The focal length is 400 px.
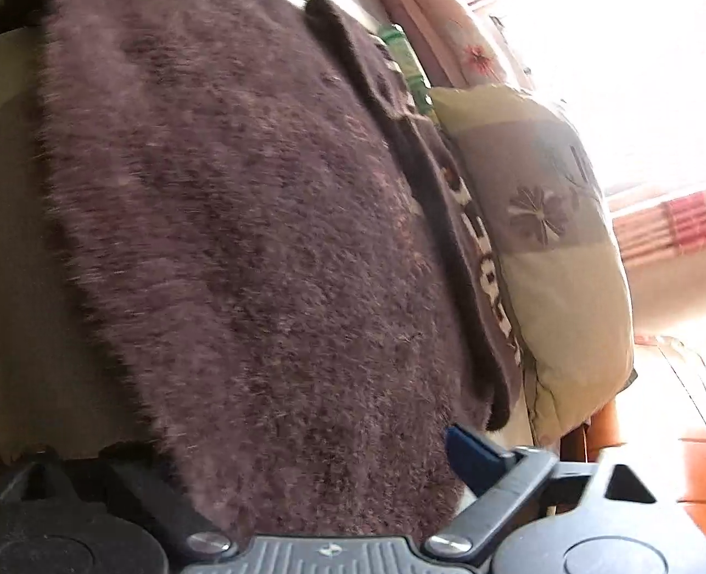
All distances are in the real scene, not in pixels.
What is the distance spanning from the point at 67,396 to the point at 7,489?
0.155ft

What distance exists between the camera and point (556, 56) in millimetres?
2089

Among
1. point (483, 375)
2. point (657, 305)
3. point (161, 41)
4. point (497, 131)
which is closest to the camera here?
point (161, 41)

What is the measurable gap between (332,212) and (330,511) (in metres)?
0.165

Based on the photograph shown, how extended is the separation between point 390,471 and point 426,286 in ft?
0.544

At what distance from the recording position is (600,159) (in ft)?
7.011

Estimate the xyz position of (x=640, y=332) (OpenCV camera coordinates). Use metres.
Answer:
(1.253, 0.160, 1.462)

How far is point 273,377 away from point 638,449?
39.84 inches

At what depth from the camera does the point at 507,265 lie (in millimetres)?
649

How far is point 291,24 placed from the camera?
11.99 inches

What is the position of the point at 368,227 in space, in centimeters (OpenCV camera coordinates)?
(1.0, -4.0, 27.7)

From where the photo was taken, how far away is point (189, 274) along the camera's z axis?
0.141 metres

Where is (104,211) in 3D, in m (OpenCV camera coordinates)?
(-0.083, -0.028, 0.119)

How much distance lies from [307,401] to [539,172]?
625 mm

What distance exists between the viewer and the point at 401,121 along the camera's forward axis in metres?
0.409

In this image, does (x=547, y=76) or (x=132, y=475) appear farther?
(x=547, y=76)

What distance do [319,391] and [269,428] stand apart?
36 mm

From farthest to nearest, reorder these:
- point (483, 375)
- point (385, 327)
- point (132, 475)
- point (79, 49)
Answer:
point (483, 375) > point (385, 327) > point (79, 49) > point (132, 475)

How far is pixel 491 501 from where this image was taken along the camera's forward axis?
68mm

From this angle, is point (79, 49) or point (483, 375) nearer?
point (79, 49)

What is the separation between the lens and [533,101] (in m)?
0.686

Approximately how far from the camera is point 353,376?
204mm

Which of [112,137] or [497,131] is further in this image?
[497,131]
